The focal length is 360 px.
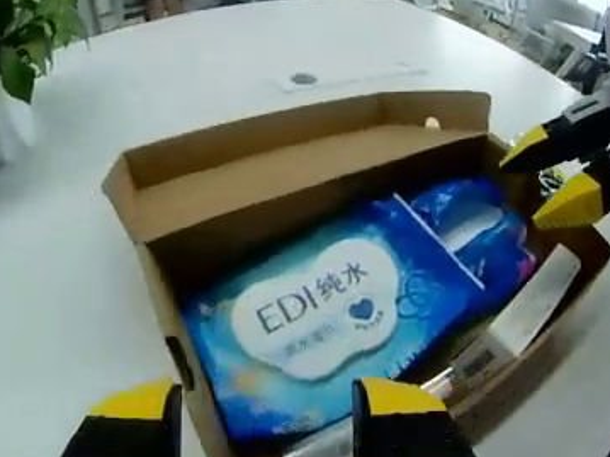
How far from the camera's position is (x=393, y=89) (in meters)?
0.52

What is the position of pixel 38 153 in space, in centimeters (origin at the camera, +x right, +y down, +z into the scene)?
(-36.5, -10.4, 38.7)

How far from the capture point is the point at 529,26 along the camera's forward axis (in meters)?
2.07

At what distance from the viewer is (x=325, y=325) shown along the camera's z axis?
0.21 metres

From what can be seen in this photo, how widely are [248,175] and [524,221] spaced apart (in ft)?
0.78

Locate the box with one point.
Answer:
[221,187]

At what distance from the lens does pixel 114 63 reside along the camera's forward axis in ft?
1.95

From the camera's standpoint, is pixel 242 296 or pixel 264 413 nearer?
pixel 264 413

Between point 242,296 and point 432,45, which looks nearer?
point 242,296

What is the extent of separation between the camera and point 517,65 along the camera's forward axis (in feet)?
2.30

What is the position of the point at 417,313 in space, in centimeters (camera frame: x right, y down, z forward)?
(7.1, 5.3, 21.4)

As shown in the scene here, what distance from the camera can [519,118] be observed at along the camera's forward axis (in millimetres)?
501

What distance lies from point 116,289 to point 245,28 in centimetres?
68.6

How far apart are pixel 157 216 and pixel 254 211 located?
0.07 meters

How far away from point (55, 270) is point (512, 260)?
15.45 inches

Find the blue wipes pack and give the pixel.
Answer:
[333,313]

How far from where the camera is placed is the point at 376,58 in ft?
1.99

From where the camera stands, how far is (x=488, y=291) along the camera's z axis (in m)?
0.23

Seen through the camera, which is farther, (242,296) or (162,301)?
(242,296)
